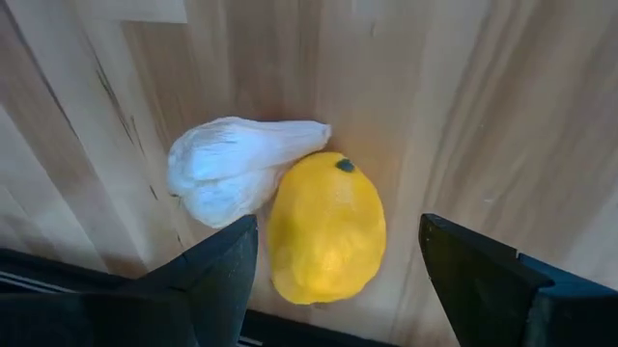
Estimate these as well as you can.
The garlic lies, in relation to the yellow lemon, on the left side of it in the image.
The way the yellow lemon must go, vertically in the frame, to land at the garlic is up.
